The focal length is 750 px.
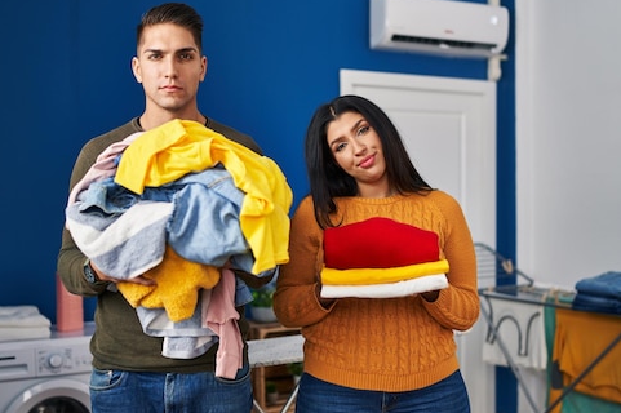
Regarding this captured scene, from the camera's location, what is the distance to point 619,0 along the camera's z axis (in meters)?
4.01

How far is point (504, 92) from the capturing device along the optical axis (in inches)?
185

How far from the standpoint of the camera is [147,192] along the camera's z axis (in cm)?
140

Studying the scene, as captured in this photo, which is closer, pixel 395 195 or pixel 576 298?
pixel 395 195

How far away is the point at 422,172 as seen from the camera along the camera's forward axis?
450 cm

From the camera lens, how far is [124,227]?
1.31 m

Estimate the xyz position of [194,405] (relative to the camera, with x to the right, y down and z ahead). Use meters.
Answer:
(-0.23, 0.39, 1.44)

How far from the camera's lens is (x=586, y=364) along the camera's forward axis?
139 inches

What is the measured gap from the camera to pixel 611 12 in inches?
160

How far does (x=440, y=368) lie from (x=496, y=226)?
10.5 feet

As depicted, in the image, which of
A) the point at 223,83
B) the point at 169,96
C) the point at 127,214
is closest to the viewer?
the point at 127,214

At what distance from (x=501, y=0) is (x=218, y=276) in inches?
153

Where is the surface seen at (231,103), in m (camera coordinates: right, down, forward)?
(-0.41, -0.54, 3.95)

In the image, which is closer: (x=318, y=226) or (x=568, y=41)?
(x=318, y=226)

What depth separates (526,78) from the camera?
4635 millimetres

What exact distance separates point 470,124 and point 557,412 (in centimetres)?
180

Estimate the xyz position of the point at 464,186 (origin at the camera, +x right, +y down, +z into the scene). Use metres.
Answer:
(0.93, -0.12, 4.63)

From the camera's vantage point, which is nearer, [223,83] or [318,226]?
[318,226]

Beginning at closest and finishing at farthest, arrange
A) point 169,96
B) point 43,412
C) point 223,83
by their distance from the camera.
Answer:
point 169,96, point 43,412, point 223,83

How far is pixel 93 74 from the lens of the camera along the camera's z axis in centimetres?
361

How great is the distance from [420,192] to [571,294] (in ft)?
7.15

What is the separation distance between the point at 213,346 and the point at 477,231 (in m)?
3.39

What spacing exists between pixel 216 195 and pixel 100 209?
0.22 metres
